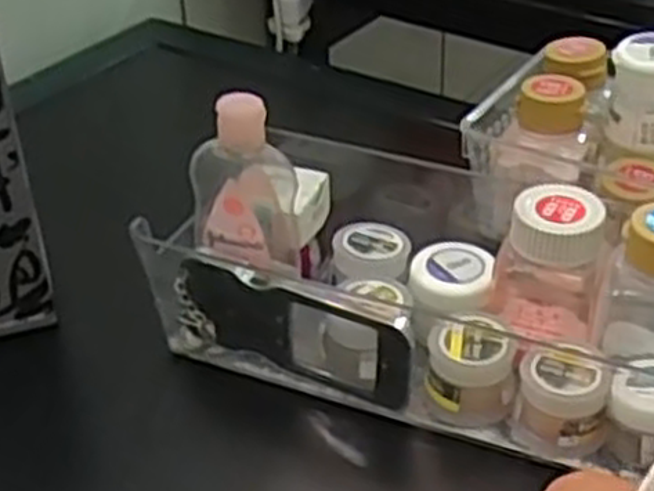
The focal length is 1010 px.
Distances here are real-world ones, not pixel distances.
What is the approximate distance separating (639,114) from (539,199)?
0.09 metres

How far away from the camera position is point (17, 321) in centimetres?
42.9

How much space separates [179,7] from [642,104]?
0.42 m

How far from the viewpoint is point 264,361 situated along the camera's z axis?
1.323 feet

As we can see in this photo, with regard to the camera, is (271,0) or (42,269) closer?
(42,269)

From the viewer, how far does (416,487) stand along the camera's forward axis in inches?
15.56

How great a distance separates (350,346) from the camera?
0.39 meters

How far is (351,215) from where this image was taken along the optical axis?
1.476 ft

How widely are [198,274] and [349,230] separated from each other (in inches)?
2.82

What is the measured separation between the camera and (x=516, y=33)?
0.60 meters

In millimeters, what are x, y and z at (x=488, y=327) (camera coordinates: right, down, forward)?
(63, 32, 388)

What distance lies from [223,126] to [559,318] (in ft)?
0.48

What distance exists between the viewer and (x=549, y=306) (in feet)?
1.24

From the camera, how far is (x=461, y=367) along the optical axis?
0.36 meters

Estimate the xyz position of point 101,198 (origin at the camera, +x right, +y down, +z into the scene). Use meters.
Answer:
(-0.128, -0.027, 0.587)

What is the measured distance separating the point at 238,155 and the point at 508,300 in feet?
0.39

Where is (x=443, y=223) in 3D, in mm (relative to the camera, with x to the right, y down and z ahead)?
(52, -10, 444)

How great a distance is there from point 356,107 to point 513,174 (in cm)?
17.8

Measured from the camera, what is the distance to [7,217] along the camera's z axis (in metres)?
0.40
